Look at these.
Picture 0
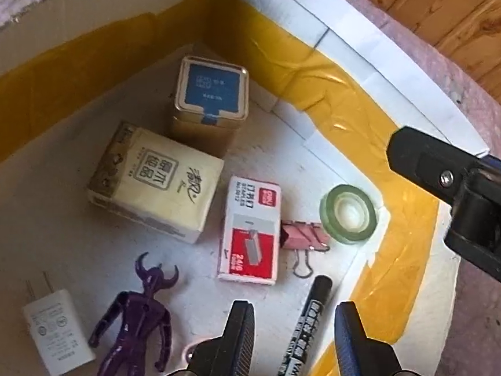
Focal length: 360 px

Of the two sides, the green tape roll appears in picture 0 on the right.
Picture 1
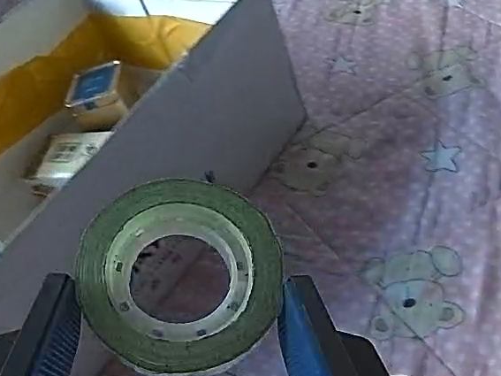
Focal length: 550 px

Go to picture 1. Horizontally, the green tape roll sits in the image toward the left.
